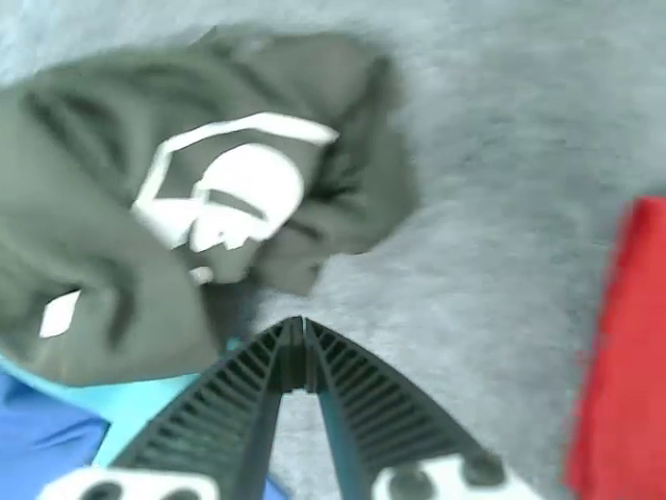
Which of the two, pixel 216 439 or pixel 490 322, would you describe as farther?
pixel 490 322

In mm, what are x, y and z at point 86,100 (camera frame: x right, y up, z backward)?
(-91, 56, -176)

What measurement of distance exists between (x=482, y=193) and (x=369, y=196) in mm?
56

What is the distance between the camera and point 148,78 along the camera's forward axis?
0.621 ft

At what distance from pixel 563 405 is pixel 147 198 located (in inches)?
8.21

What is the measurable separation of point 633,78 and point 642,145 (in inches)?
1.19

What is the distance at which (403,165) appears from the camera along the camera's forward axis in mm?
210

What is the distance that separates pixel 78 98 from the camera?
17.5 cm

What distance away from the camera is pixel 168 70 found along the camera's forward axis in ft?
0.623

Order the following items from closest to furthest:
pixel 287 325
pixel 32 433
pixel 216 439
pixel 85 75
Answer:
pixel 216 439 < pixel 287 325 < pixel 85 75 < pixel 32 433

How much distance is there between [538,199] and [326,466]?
0.545ft

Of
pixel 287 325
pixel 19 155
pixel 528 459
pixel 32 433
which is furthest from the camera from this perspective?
pixel 528 459

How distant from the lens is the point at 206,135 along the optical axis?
187 mm

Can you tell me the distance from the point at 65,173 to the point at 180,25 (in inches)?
4.17

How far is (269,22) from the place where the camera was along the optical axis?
0.736 feet

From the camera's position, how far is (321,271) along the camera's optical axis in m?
0.229

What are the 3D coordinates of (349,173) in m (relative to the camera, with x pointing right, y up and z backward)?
(0.008, 0.036, -0.217)

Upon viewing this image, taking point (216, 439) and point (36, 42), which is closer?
point (216, 439)

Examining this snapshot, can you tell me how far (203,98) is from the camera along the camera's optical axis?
19.1 centimetres

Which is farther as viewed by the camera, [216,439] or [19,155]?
[19,155]

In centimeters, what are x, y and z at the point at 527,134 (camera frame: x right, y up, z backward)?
(9.0, 5.4, -21.8)

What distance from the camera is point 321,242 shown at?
21.9 centimetres

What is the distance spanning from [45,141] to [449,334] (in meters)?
0.185
